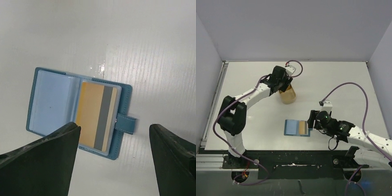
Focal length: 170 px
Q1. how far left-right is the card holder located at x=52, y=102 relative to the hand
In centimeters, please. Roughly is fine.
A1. Left 9 centimetres

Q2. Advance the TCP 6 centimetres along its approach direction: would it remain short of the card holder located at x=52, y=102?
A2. Yep

